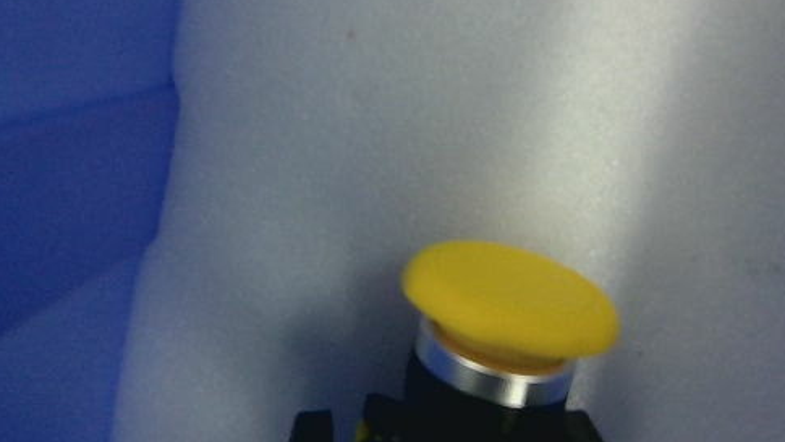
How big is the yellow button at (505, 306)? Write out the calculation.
True size ≈ 4.0 cm
Edges: (405, 273), (613, 342)
Size in the image = √((613 - 405)² + (342 - 273)²) = 219 px
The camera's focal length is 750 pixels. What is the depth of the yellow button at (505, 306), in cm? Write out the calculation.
Distance = focal length × true size / size in the image = 750 × 4.0 / 219 = 13.7 cm
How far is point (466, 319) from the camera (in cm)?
13.1
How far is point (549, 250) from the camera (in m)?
0.154
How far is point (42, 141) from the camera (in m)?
0.107
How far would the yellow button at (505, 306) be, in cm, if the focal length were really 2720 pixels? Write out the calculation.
Distance = focal length × true size / size in the image = 2720 × 4.0 / 219 = 49.7 cm
